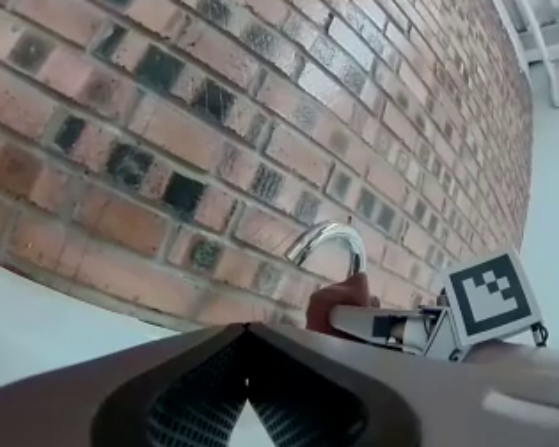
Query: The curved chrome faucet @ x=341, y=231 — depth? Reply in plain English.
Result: The camera is 328 millimetres from the curved chrome faucet @ x=341, y=231.
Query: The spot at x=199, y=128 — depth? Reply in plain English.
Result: The camera is 305 millimetres from the spot at x=199, y=128.
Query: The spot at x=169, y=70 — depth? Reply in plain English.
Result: The camera is 273 millimetres from the spot at x=169, y=70.
